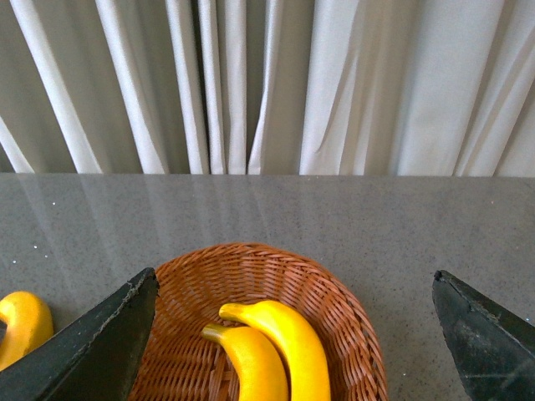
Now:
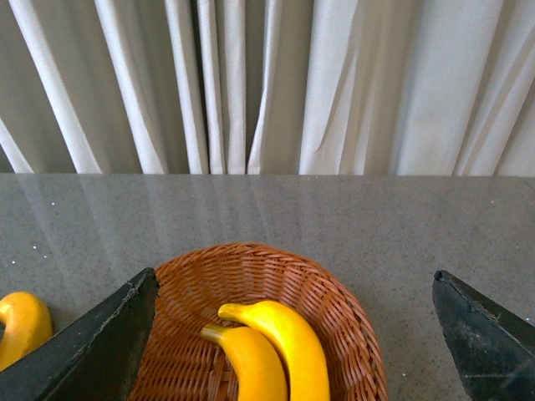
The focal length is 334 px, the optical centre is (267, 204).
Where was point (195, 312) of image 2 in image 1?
[196, 312]
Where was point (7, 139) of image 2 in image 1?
[8, 138]
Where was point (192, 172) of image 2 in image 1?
[193, 172]
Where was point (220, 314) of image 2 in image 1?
[221, 314]
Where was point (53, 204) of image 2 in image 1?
[53, 203]
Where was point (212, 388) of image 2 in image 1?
[213, 388]
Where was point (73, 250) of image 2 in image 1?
[74, 249]
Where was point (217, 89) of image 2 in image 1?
[218, 90]
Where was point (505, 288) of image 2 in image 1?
[505, 288]
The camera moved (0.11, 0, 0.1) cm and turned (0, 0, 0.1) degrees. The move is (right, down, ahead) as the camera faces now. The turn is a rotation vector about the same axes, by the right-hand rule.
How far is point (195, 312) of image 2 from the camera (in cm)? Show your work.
Same point in image 1: (196, 312)
Lens distortion: small
Without the rotation = (196, 312) rotated by (0, 0, -0.1) degrees = (196, 312)
Parallax in x = 196 − 195 = 1 px, too small to triangulate
Depth ≈ 35.1 cm
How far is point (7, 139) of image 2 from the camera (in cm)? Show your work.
Same point in image 1: (8, 138)
Lens distortion: small
Without the rotation = (8, 138) rotated by (0, 0, -0.1) degrees = (8, 138)
Parallax in x = 8 − 7 = 1 px, too small to triangulate
Depth ≈ 62.2 cm
